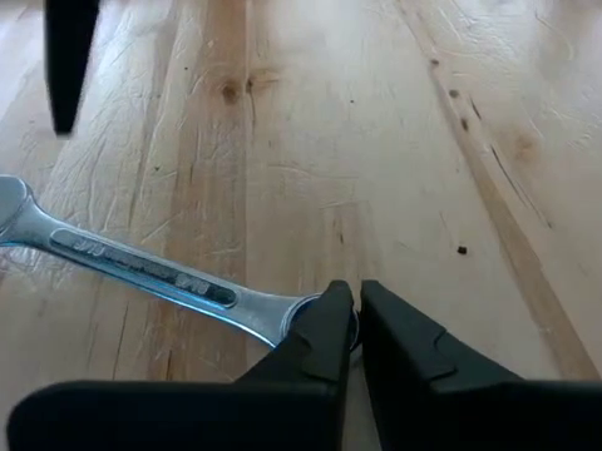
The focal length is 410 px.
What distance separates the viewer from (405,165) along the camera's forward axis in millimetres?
147

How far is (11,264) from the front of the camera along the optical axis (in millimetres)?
130

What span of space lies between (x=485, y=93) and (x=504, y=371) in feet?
0.478

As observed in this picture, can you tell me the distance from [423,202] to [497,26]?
0.423 ft

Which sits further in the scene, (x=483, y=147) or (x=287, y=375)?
(x=483, y=147)

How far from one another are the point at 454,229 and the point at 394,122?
0.056 meters

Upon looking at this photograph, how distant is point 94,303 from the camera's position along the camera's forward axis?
0.117 metres

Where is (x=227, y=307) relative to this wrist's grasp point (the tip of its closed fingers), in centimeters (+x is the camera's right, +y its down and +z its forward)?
(-3.5, 0.2, 0.1)

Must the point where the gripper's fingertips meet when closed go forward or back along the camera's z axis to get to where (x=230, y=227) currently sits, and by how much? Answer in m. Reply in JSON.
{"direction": "forward", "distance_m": 0.023}

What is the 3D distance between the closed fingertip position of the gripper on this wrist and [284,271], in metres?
0.024

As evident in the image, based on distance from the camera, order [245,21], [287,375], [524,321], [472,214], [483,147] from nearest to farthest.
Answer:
1. [287,375]
2. [524,321]
3. [472,214]
4. [483,147]
5. [245,21]

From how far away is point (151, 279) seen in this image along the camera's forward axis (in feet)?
0.388

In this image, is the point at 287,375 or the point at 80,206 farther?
the point at 80,206

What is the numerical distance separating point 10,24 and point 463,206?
27.0 centimetres

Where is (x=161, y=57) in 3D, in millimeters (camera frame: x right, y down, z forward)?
(-66, -80, 196)

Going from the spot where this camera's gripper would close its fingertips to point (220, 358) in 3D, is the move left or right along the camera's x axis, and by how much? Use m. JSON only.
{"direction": "left", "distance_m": 0.036}

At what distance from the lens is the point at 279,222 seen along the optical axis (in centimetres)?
13.3

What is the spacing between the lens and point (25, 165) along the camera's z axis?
16.0 centimetres

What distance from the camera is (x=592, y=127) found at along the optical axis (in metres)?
0.154

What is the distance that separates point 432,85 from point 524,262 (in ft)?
0.303

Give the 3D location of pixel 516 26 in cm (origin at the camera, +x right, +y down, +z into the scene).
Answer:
(11.0, -10.2, 20.1)

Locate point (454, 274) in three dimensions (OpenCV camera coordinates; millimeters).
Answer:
(46, 15, 118)

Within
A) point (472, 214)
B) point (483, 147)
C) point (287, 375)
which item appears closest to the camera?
point (287, 375)

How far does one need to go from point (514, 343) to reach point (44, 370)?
12.3 cm

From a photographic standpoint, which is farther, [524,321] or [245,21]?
[245,21]

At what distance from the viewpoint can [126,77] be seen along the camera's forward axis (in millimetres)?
189

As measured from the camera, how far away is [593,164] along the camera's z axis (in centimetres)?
14.2
